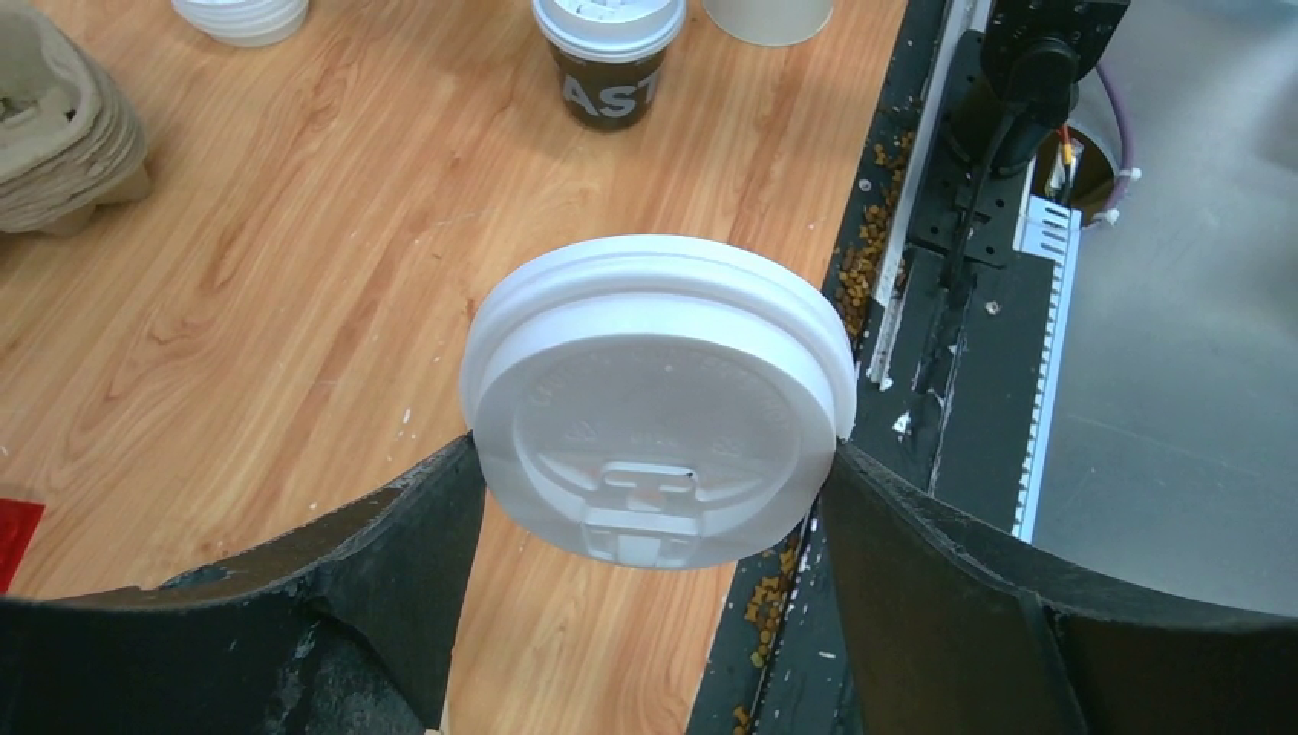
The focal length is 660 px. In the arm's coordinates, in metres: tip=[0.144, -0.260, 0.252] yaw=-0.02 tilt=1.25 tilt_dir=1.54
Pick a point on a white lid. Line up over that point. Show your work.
White lid: at (660, 371)
Spot straight below the gripper: (654, 451)
Error right in the picture ≈ 0.000 m
Error up in the picture ≈ 0.006 m
Picture right, in the arm's axes = (cos(yaw), sin(yaw)) = (cos(-0.02), sin(-0.02)) = (1.000, -0.020)
Picture up, in the arm's axes = (-sin(yaw), cos(yaw)) = (0.020, 1.000)
Move = error right * picture right + error up * picture up = 0.000 * (1.000, -0.020) + 0.006 * (0.020, 1.000) = (0.000, 0.006) m
Goal = tip + move = (0.144, -0.260) + (0.000, 0.006) = (0.144, -0.254) m
Length of the move = sqrt(0.000^2 + 0.006^2) = 0.006 m
Lined up to begin with (within 0.02 m)? 0.006 < 0.02, so yes
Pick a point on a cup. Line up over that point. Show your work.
Cup: at (609, 37)
Spot straight below the gripper: (654, 451)
Error right in the picture ≈ -0.022 m
Error up in the picture ≈ 0.270 m
Picture right, in the arm's axes = (cos(yaw), sin(yaw)) = (cos(-0.02), sin(-0.02)) = (1.000, -0.020)
Picture up, in the arm's axes = (-sin(yaw), cos(yaw)) = (0.020, 1.000)
Move = error right * picture right + error up * picture up = -0.022 * (1.000, -0.020) + 0.270 * (0.020, 1.000) = (-0.017, 0.270) m
Goal = tip + move = (0.144, -0.260) + (-0.017, 0.270) = (0.127, 0.010) m
Length of the move = sqrt((-0.017)^2 + 0.270^2) = 0.271 m
Lined up to begin with (within 0.02 m)? 0.271 >= 0.02, so no
